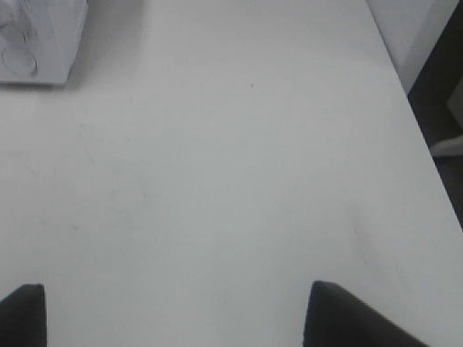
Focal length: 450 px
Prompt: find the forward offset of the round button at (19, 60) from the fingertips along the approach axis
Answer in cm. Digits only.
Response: 41.4

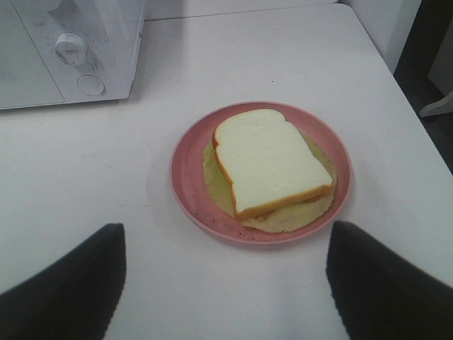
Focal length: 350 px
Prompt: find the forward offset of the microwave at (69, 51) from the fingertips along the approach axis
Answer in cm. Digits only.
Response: 35.8

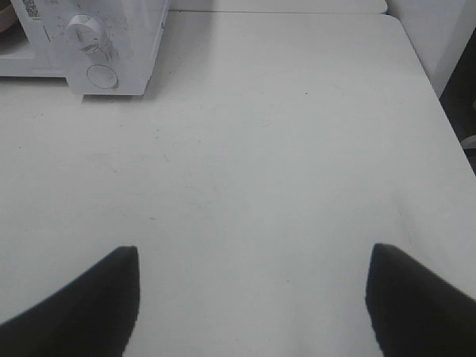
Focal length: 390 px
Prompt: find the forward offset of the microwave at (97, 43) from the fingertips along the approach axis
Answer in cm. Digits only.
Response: 36.3

